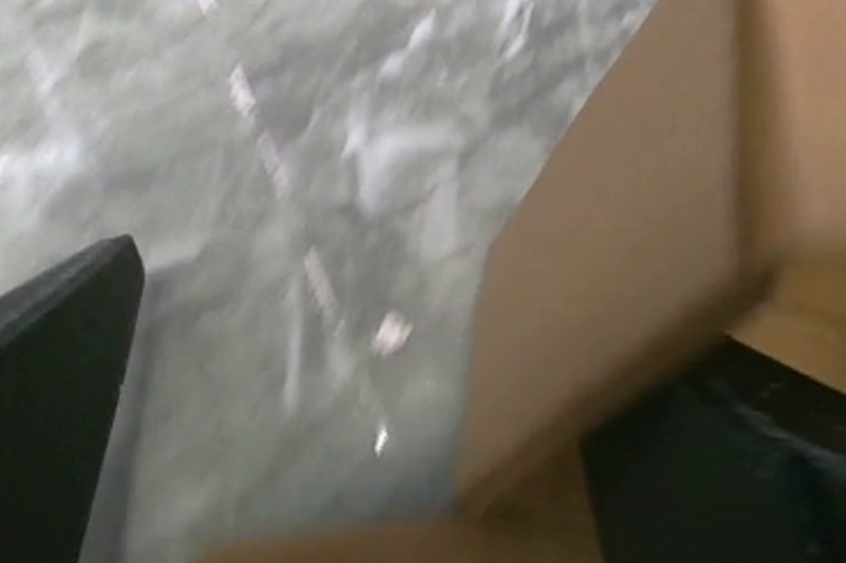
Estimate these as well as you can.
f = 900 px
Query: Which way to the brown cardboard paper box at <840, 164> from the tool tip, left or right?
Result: right
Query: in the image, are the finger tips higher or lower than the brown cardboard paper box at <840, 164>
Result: lower
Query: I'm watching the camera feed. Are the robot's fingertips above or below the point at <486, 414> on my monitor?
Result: above
